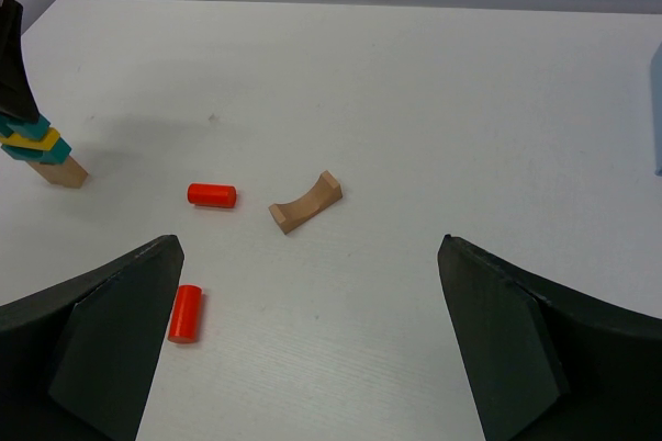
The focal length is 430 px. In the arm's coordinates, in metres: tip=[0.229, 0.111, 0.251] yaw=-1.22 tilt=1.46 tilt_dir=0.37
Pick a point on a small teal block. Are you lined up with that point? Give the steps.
Small teal block: at (36, 131)
Spot straight below the gripper: (365, 384)
Error right in the picture ≈ -0.333 m
Error up in the picture ≈ 0.248 m
Picture right, in the arm's axes = (cos(yaw), sin(yaw)) = (cos(-1.22), sin(-1.22)) = (0.344, -0.939)
Picture up, in the arm's axes = (-sin(yaw), cos(yaw)) = (0.939, 0.344)
Move = error right · picture right + error up · picture up = -0.333 · (0.344, -0.939) + 0.248 · (0.939, 0.344) = (0.118, 0.398) m
Target = tip + move = (0.229, 0.111) + (0.118, 0.398) = (0.347, 0.509) m
Length of the move = √(0.118² + 0.398²) = 0.415 m
Lined up (within 0.02 m)? 0.415 ≥ 0.02, so no
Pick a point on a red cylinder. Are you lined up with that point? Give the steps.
Red cylinder: at (190, 295)
Spot straight below the gripper: (365, 384)
Error right in the picture ≈ -0.157 m
Error up in the picture ≈ 0.079 m
Picture right, in the arm's axes = (cos(yaw), sin(yaw)) = (cos(-1.22), sin(-1.22)) = (0.344, -0.939)
Picture up, in the arm's axes = (-sin(yaw), cos(yaw)) = (0.939, 0.344)
Move = error right · picture right + error up · picture up = -0.157 · (0.344, -0.939) + 0.079 · (0.939, 0.344) = (0.020, 0.175) m
Target = tip + move = (0.229, 0.111) + (0.020, 0.175) = (0.249, 0.286) m
Length of the move = √(0.020² + 0.175²) = 0.176 m
Lined up (within 0.02 m)? 0.176 ≥ 0.02, so no
